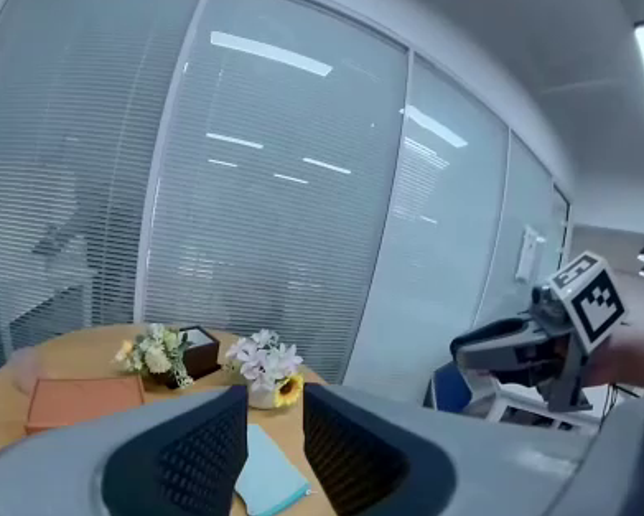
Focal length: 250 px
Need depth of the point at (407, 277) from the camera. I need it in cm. Depth: 145.1 centimeters.
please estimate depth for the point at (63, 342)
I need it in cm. It's 51.7 centimeters away.
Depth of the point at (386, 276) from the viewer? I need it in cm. Maybe 137.8 centimeters.
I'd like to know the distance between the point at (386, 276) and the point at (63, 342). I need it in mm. Approximately 1469 millimeters.
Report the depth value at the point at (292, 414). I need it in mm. It's roughly 614 millimeters from the lens.
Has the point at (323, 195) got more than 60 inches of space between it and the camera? nope
